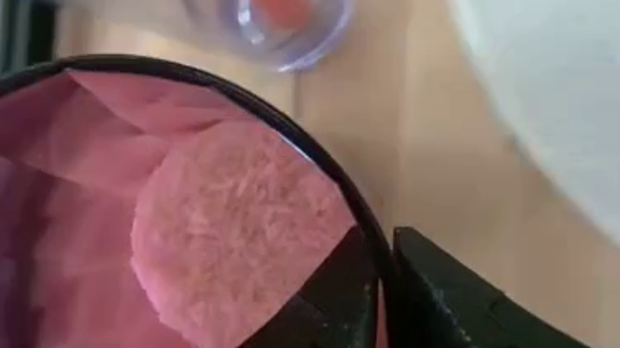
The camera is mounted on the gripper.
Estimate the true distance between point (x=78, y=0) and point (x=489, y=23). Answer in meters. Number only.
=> 0.209
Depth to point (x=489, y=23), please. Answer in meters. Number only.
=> 0.218
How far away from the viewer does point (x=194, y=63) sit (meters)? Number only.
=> 0.260
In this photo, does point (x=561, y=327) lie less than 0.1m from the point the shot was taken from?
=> No
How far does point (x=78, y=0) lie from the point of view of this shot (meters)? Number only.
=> 0.281
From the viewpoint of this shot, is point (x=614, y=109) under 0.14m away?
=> No
